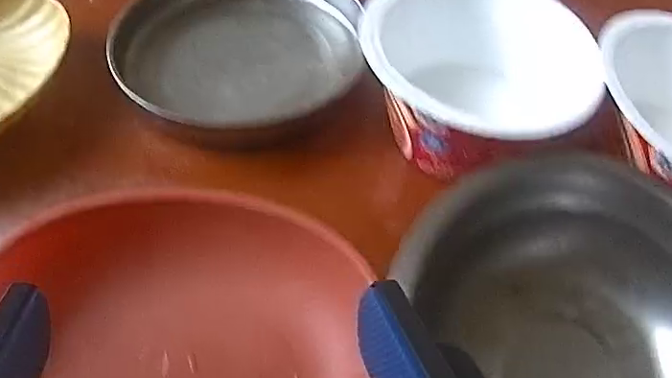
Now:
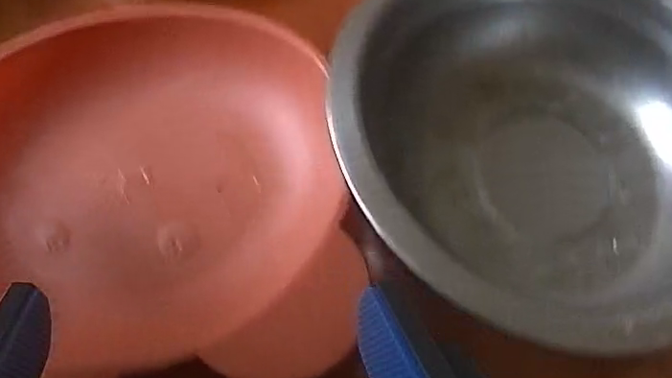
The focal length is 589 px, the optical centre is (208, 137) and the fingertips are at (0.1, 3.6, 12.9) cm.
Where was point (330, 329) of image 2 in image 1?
out of view
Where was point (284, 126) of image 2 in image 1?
[327, 331]
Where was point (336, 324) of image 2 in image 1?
out of view
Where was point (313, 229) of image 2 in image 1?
out of view
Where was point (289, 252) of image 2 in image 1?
out of view
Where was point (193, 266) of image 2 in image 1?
out of view
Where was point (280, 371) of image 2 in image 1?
out of view
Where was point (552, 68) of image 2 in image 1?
[576, 274]
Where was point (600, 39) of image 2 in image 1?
[624, 250]
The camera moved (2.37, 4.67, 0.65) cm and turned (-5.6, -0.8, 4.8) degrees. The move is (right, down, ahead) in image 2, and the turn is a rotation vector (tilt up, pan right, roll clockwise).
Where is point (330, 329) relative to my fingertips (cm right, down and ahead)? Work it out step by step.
Same point in image 1: out of view, so can't triangulate
Depth ≈ 13.4 cm
Right of the camera ≈ 2.9 cm
Down from the camera ≈ 4.6 cm
Offset = (right, down, depth) - fingertips = (2.9, 4.6, 13.4) - (0.1, 3.6, 12.9) = (2.8, 1.0, 0.5) cm
Would the fingertips close on that exact spot? maybe
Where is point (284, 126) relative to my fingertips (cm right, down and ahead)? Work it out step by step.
Same point in image 1: (327, 331)
Lens distortion: small
With the camera's turn undone = (327, 331) rotated by (5.6, 0.8, -4.8) degrees = (345, 259)
Shift in y = 259 - 126 = 133 px
Pixels from centre = 259 - 137 = 122 px
Depth = (focal length * move down - pixels from centre * move ahead) / shift = (589 * 4.67 - 122 * 0.65) / 133 = (2750.63 - 79.3) / 133 = 2671.33 / 133 = 20.1 cm
Right of the camera = (x - centre x) * depth / focal length = (284 - 208) * 20.1 / 589 = 2.6 cm
Down from the camera = (y - centre y) * depth / focal length = (126 - 137) * 20.1 / 589 = -0.4 cm
Offset = (right, down, depth) - fingertips = (2.6, -0.4, 20.1) - (0.1, 3.6, 12.9) = (2.5, -4.0, 7.2) cm
Would the fingertips close on that exact spot? no
